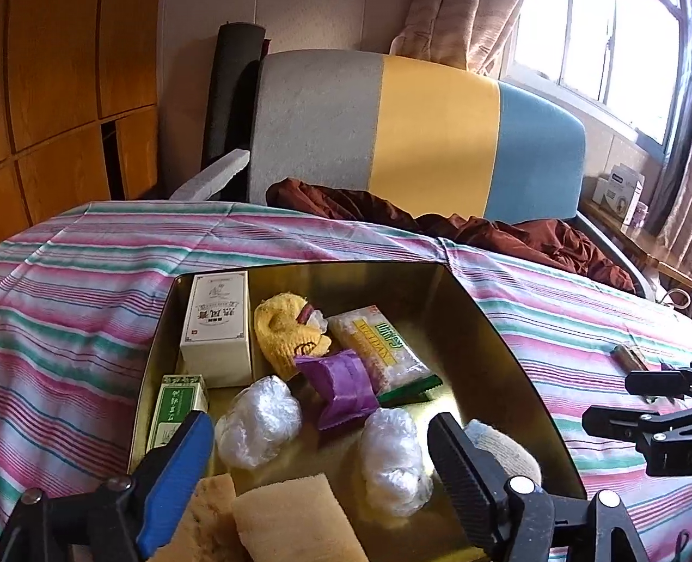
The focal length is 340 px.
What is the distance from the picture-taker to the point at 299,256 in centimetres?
42.9

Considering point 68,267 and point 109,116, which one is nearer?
point 68,267

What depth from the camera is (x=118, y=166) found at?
0.911 metres

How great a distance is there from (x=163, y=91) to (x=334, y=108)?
775 millimetres

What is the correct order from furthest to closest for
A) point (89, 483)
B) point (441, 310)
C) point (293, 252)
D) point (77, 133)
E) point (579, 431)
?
point (77, 133) → point (293, 252) → point (441, 310) → point (579, 431) → point (89, 483)

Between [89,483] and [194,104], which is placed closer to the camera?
[89,483]

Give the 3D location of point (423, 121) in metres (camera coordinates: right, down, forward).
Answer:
(0.241, -0.488, 0.920)

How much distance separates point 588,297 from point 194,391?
1.978 feet

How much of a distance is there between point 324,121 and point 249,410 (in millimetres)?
937

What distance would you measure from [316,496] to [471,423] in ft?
0.388

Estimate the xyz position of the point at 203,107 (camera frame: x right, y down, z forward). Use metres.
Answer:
(-0.519, -0.686, 1.076)

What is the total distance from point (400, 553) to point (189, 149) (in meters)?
1.402

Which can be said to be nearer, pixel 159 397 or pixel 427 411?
pixel 159 397

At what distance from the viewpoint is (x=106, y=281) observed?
355mm

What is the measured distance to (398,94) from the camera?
0.900m

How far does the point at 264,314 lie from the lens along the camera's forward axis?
0.862ft

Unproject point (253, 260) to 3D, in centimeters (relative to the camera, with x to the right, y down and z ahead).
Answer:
(-11.7, -2.7, 41.6)

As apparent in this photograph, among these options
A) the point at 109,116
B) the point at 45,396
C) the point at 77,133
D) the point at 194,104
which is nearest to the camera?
the point at 45,396

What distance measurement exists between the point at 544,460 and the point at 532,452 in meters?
0.016

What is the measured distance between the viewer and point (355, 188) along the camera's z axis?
3.306ft

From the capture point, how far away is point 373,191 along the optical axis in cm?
100.8

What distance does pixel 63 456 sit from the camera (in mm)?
162

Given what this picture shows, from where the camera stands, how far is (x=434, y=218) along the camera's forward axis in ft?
1.875
